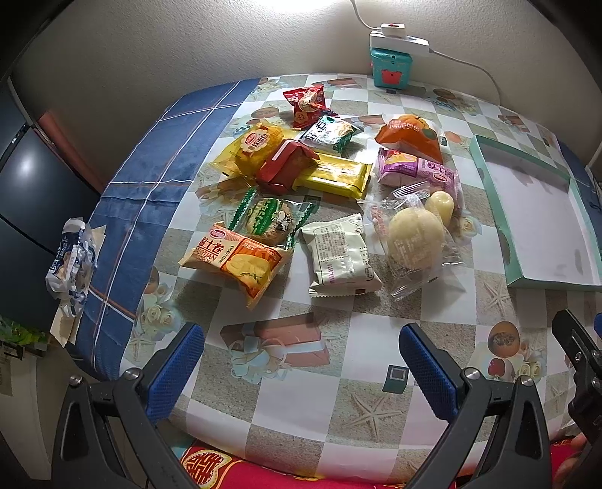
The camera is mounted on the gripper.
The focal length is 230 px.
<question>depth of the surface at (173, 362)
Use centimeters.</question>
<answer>~7.7 centimeters.</answer>
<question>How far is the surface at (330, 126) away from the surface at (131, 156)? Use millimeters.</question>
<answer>~471 millimeters.</answer>
